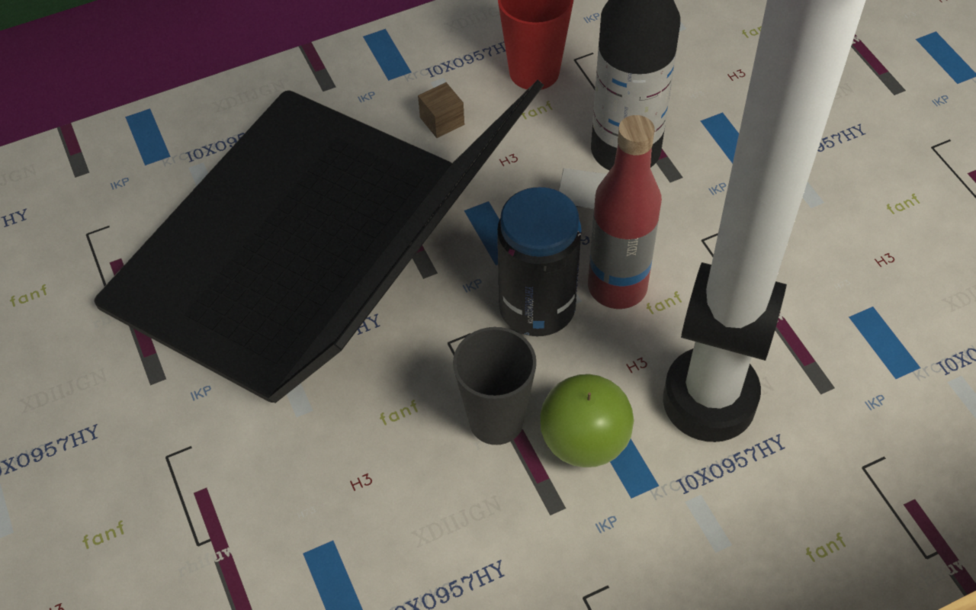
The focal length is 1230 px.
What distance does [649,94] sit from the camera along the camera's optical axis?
1.207 meters

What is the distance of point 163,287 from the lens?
48.11 inches

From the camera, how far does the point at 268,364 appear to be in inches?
46.08

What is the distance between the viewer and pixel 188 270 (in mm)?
1233

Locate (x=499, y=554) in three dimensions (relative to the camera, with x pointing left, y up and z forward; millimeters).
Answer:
(-10, -218, 1073)

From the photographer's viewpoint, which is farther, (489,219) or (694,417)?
(489,219)

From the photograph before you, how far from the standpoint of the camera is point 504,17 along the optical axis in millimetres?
1293

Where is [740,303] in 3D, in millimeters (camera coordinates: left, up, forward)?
(-195, 1, 952)

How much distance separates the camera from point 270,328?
1.192 m

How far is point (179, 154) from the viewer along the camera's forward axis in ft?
4.374

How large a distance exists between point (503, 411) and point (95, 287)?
0.457 m

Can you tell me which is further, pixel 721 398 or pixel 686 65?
pixel 686 65

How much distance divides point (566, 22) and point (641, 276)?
30.4cm

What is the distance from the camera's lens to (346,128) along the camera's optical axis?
1.333 metres

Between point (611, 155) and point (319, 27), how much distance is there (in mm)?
1374

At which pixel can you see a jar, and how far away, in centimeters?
(538,261), 108.8 centimeters

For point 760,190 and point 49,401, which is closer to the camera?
point 760,190

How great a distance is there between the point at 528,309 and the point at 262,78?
46.1 centimetres

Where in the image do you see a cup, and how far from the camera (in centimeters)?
(495, 374), 112.6 centimeters
